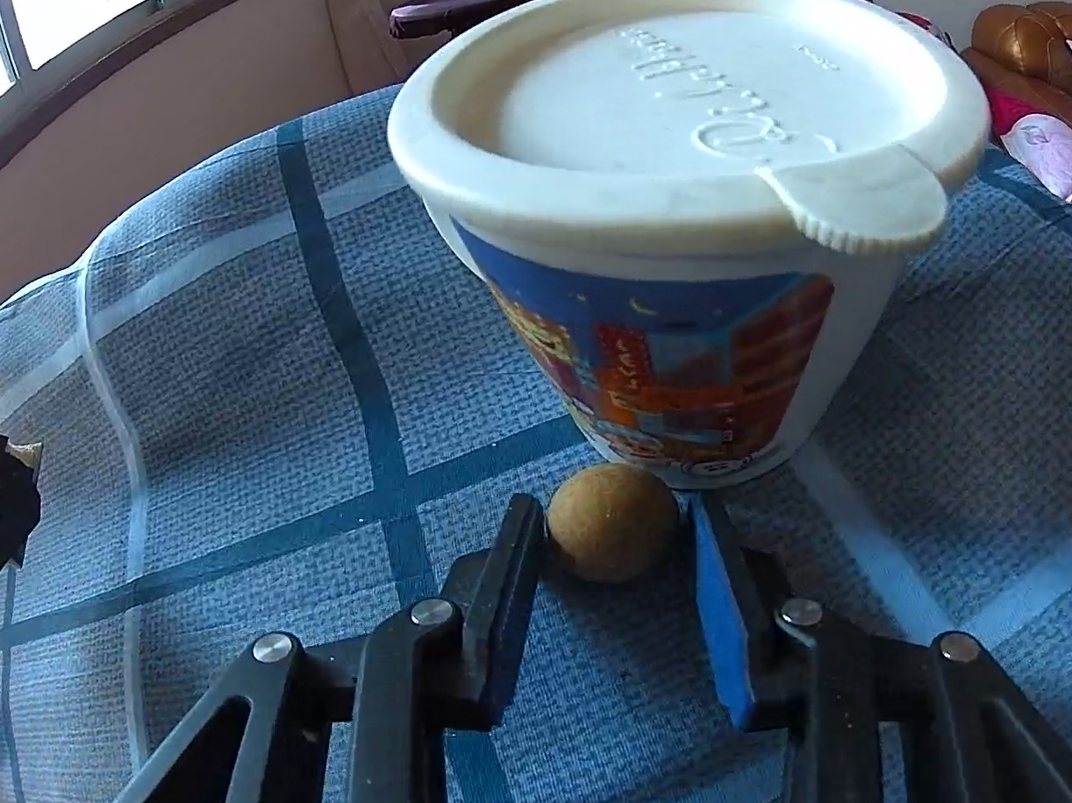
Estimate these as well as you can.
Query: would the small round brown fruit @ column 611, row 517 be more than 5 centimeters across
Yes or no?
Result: no
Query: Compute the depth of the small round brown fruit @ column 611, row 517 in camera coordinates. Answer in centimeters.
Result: That's 10.6 centimeters.
